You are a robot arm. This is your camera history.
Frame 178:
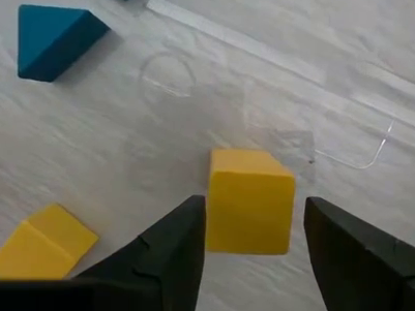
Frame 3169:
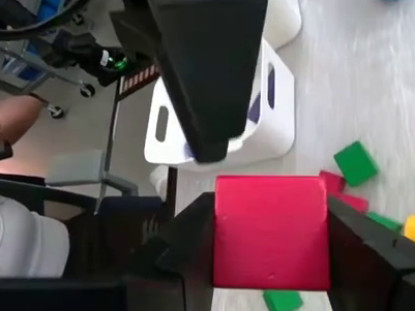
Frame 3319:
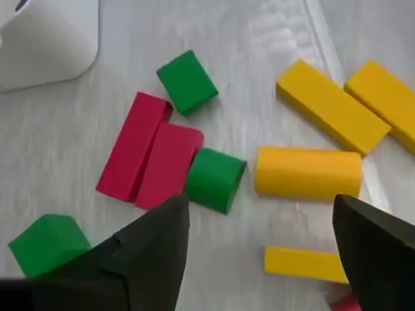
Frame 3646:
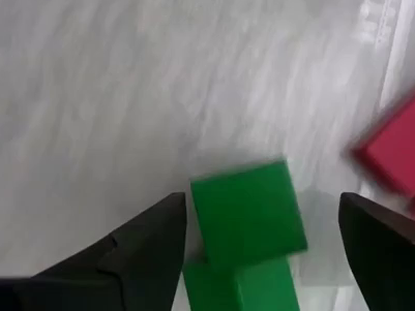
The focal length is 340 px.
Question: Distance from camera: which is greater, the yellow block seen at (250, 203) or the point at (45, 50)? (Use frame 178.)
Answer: The point at (45, 50).

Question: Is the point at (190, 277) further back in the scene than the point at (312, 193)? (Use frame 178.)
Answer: No.

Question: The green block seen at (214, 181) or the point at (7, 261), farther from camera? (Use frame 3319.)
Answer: The point at (7, 261).

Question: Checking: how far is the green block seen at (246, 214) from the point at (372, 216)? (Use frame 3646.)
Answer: 0.035m.

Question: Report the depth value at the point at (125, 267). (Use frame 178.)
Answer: 0.062m.

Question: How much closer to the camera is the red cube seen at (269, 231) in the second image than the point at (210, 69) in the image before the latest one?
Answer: 0.163m.

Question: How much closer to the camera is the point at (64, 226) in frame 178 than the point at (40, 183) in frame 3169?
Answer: 0.919m.

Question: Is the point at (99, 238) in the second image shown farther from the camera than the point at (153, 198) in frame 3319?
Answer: Yes.

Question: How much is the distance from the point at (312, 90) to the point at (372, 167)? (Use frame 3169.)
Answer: 0.140m.

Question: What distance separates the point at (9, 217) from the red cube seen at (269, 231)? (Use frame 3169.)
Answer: 0.827m.

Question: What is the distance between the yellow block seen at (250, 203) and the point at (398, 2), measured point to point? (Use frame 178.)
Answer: 0.137m.

